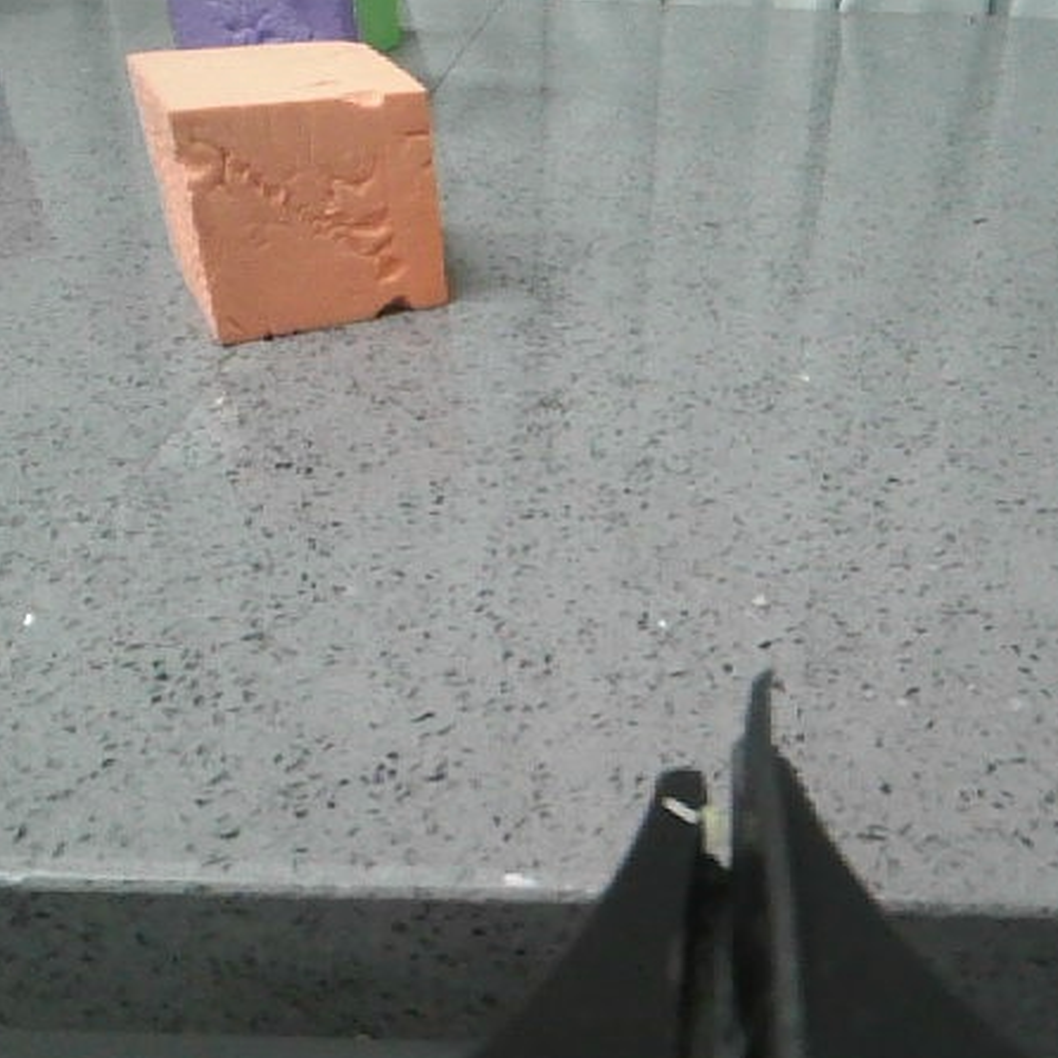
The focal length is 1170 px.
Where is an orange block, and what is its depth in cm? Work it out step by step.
Pixel: (290, 181)
Edges: (272, 46), (321, 327)
Apparent size = √((321 − 272)² + (327 − 46)²) = 285 px
Actual size ≈ 7.8 cm
Depth = focal length × actual size ÷ apparent size = 1170 × 7.8 ÷ 285 = 32.0 cm
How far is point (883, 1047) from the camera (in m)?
0.069
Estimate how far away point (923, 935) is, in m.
0.172
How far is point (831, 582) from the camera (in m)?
0.233
